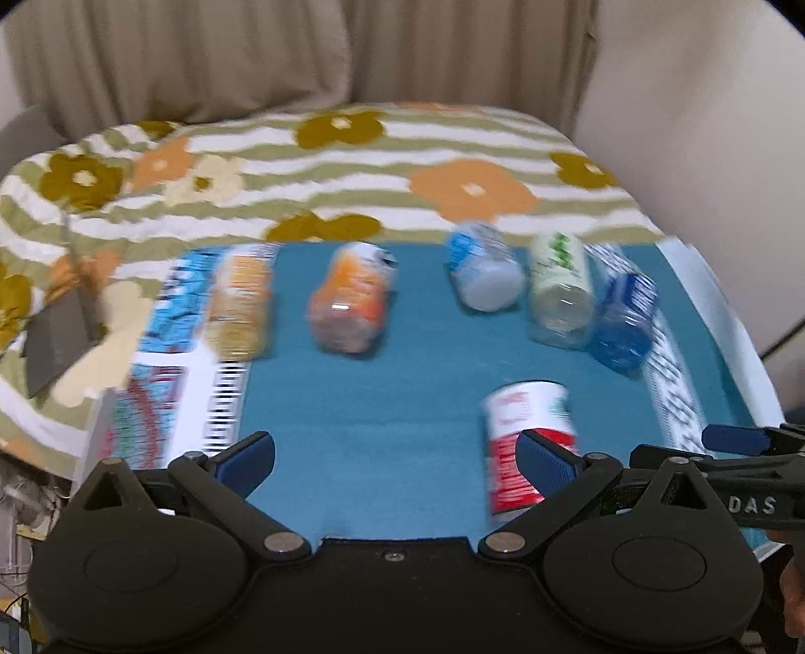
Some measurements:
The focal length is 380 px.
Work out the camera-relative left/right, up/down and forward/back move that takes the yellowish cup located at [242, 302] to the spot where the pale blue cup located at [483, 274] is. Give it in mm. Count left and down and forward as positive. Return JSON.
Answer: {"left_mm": -206, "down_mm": -27, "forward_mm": 26}
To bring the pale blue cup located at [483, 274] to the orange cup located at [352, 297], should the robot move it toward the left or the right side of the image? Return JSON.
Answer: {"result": "left"}
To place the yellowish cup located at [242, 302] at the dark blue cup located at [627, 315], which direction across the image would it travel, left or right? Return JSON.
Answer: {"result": "right"}
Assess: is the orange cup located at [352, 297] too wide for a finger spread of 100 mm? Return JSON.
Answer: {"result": false}
